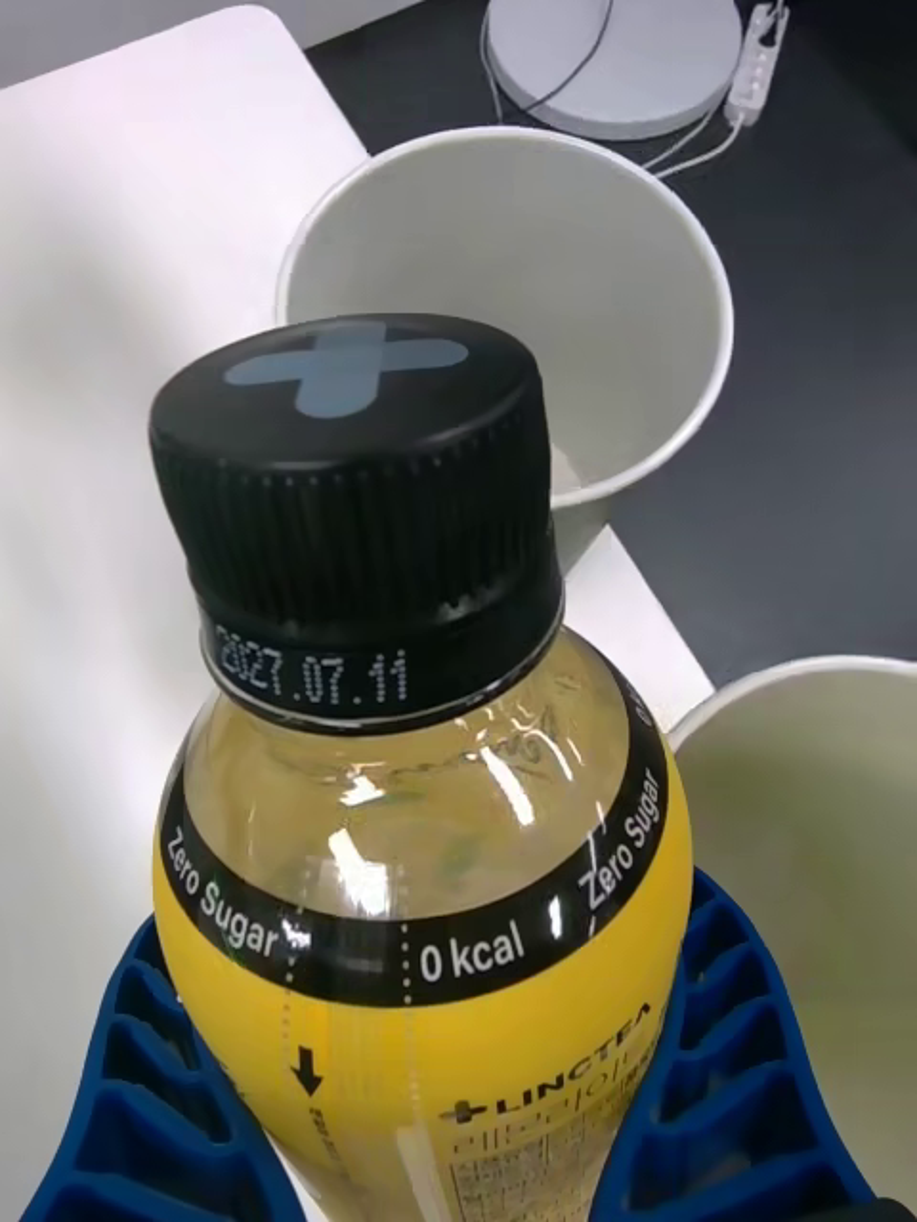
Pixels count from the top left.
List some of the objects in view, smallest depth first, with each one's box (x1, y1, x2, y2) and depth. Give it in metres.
white bin: [277, 128, 734, 563], 0.421 m
white power strip: [724, 4, 789, 126], 1.592 m
white round base: [487, 0, 741, 141], 1.606 m

